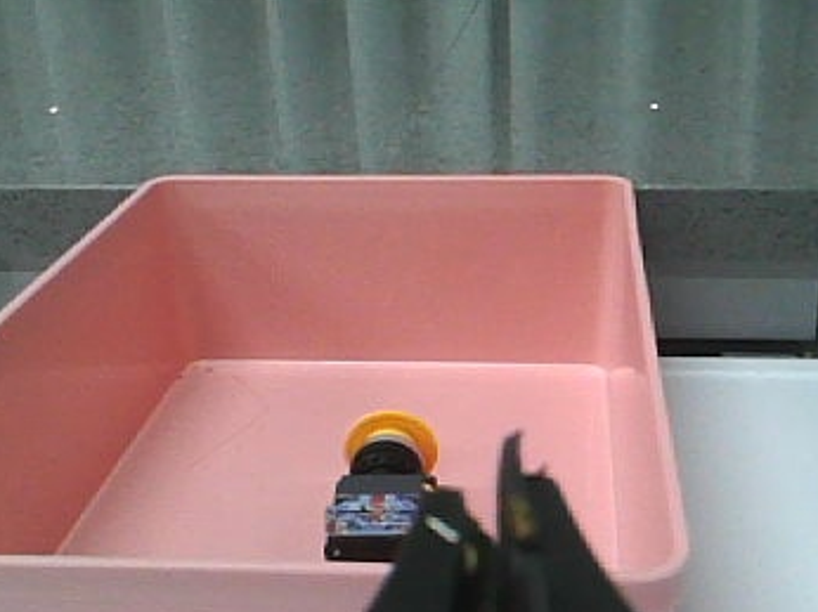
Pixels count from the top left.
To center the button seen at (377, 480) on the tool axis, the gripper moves 40 mm left and 164 mm down.
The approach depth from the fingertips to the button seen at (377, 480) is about 286 mm.
